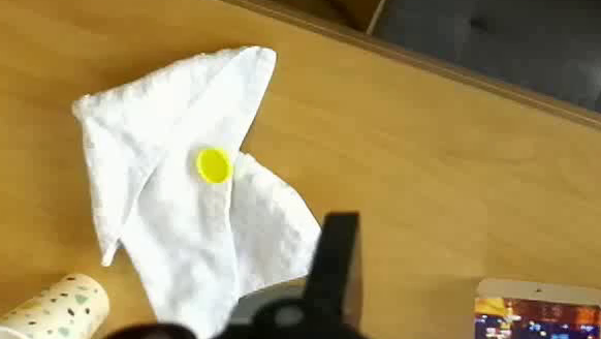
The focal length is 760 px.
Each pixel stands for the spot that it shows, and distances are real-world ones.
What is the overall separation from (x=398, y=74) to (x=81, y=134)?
294mm

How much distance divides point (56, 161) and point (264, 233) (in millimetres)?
207

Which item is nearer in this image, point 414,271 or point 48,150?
point 414,271

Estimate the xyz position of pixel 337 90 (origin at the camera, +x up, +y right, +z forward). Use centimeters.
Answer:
(6.4, 3.0, 61.5)

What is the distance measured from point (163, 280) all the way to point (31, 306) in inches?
4.19

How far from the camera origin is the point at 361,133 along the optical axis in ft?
2.044

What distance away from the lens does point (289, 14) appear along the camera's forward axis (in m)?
0.623

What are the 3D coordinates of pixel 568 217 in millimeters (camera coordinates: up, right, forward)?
(-39, 217, 591)

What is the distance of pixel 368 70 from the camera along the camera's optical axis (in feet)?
1.969

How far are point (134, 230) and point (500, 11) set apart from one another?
1.426 feet

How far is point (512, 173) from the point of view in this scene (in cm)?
59.2

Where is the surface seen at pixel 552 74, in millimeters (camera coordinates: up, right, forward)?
(105, 279, 806)

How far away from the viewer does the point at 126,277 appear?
0.750 m

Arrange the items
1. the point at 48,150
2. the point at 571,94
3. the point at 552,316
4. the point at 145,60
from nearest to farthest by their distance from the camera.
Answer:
the point at 552,316 → the point at 145,60 → the point at 48,150 → the point at 571,94

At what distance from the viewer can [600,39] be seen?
0.774 metres

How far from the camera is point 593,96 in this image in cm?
79.9

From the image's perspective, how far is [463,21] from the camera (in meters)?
0.817

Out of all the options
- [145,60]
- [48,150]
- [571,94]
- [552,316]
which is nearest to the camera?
[552,316]

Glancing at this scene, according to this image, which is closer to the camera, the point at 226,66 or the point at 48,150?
the point at 226,66

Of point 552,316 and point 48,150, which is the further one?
point 48,150

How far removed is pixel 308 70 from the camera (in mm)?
617

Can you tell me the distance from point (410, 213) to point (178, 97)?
211 millimetres

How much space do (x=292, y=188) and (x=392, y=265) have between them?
0.112 meters
